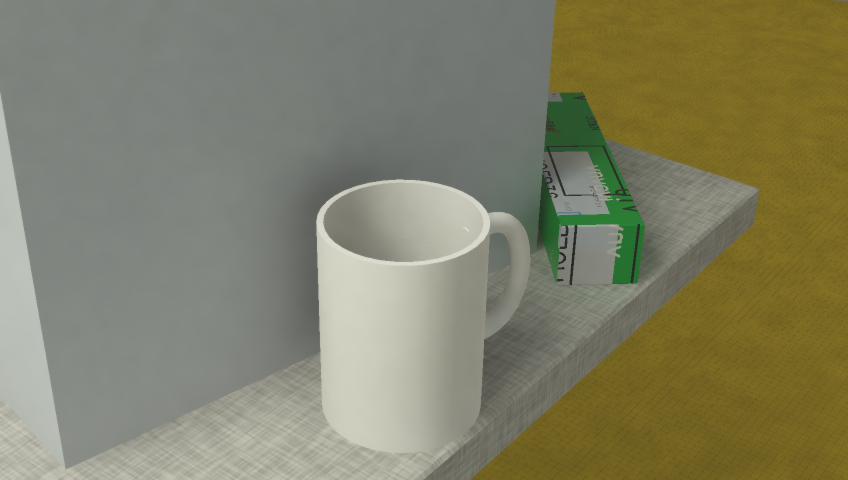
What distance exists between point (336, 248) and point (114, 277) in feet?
0.316

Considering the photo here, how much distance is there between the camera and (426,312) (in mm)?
519

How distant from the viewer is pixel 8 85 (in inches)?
17.76

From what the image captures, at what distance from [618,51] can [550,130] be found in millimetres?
2130

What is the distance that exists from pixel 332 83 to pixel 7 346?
0.626 feet

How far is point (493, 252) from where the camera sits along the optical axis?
0.687 metres

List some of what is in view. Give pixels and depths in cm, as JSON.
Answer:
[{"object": "mug", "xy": [408, 311], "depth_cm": 51.7}]

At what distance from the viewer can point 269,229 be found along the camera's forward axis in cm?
56.7

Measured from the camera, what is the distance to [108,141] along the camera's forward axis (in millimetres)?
490

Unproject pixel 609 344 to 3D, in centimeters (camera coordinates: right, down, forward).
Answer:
(10.3, 5.8, 67.0)

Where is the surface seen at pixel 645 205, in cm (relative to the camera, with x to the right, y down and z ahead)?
(14.0, -2.2, 76.6)

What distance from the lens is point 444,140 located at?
0.622 meters

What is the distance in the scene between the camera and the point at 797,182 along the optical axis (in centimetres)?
227.6

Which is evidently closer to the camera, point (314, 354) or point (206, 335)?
point (206, 335)

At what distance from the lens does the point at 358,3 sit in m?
0.547

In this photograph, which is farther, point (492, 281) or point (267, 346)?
point (492, 281)

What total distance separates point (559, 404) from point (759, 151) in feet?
3.075
